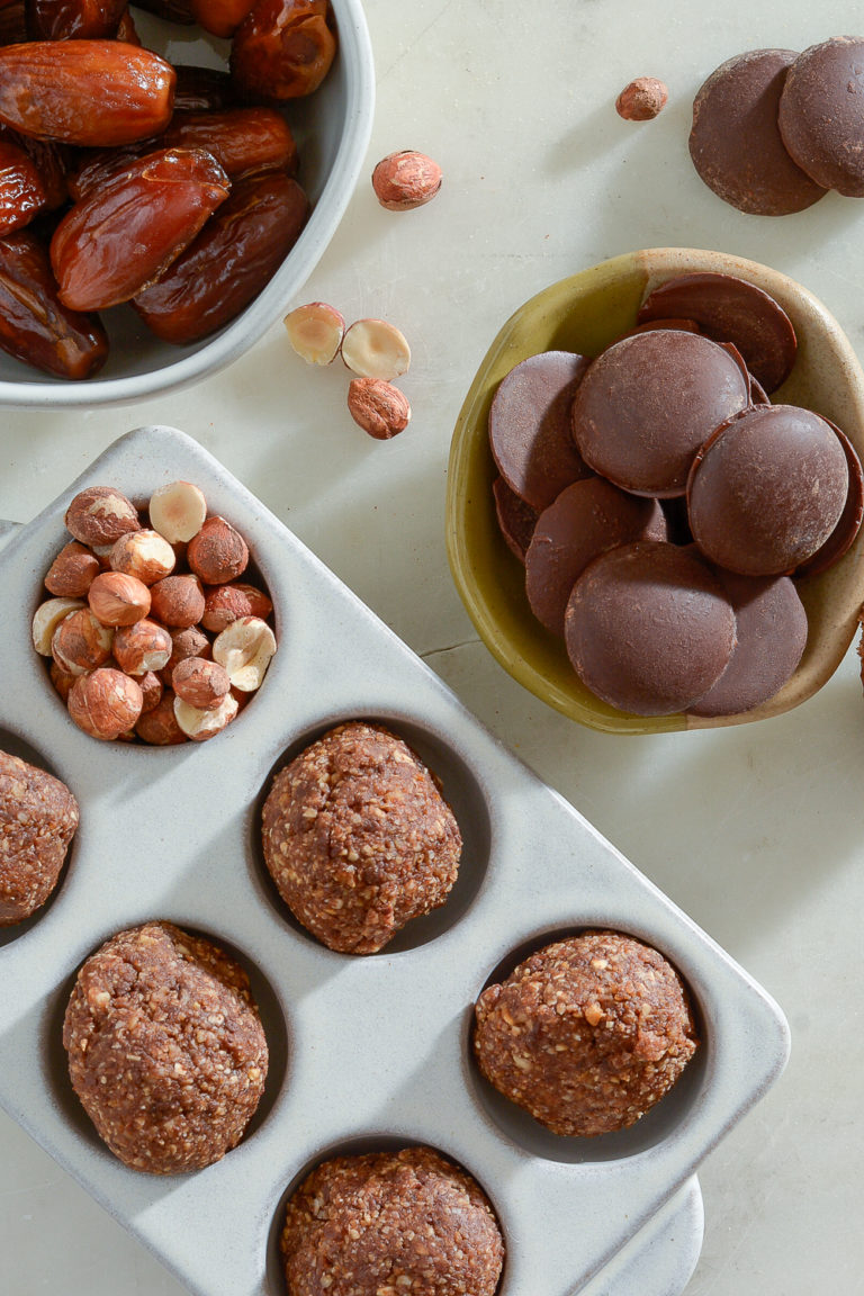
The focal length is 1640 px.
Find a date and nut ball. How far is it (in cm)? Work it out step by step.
Location: (164, 1047)
Edge pixels: (144, 926), (186, 1169)
Size in pixels = sqrt((186 - 144)^2 + (1169 - 926)^2) = 247 px
True size ≈ 6.3 cm
Distance from the camera = focal length * true size / size in pixels = 1640 * 6.3 / 247 = 41.8 cm
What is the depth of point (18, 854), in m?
0.414
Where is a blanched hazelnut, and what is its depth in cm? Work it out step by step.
Location: (245, 653)
Edge pixels: (242, 692), (248, 617)
Size in pixels = sqrt((248 - 242)^2 + (692 - 617)^2) = 75 px
True size ≈ 2.0 cm
Distance from the camera = focal length * true size / size in pixels = 1640 * 2.0 / 75 = 43.7 cm
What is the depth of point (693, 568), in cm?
42.3
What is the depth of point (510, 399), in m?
0.433
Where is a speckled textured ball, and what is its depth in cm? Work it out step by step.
Location: (586, 1033)
Edge pixels: (479, 1064), (686, 1002)
Size in pixels = sqrt((686 - 479)^2 + (1064 - 1002)^2) = 216 px
True size ≈ 5.6 cm
Distance from the camera = focal length * true size / size in pixels = 1640 * 5.6 / 216 = 42.5 cm
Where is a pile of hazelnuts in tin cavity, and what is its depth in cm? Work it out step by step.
Location: (152, 619)
Edge pixels: (118, 492), (178, 743)
Size in pixels = sqrt((178 - 118)^2 + (743 - 492)^2) = 258 px
True size ≈ 6.8 cm
Distance from the camera = focal length * true size / size in pixels = 1640 * 6.8 / 258 = 43.2 cm
